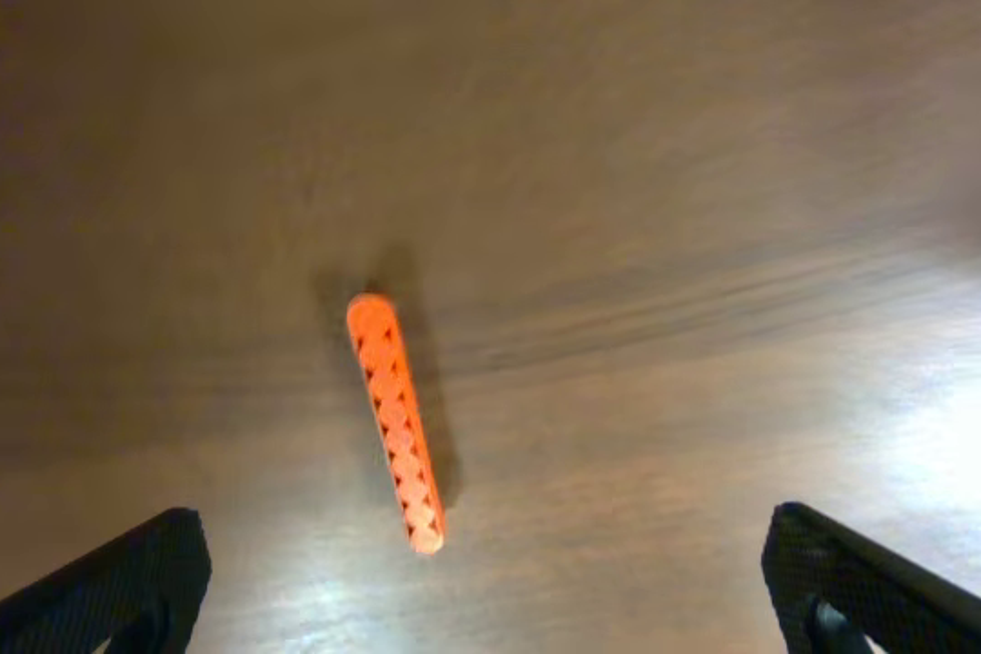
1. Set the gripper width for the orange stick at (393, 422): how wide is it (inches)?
about 0.7 inches
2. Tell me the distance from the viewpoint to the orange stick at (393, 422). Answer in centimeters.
about 24.5 centimeters
